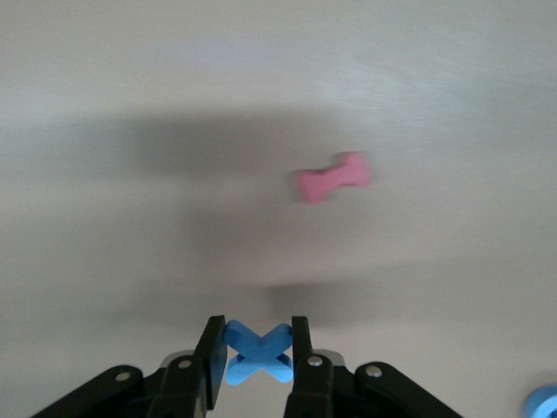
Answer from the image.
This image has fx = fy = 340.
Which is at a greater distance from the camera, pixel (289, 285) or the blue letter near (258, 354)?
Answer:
Pixel (289, 285) lies farther out.
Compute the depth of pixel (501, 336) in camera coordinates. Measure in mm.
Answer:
Around 180 mm.
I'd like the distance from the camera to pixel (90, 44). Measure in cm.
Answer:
Close to 14.8 cm.
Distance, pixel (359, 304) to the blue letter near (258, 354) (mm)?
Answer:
The distance is about 62 mm.
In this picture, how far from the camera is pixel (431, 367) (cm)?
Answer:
Approximately 18.6 cm.
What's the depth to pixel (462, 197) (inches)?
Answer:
Pixel (462, 197) sits about 6.3 in away.
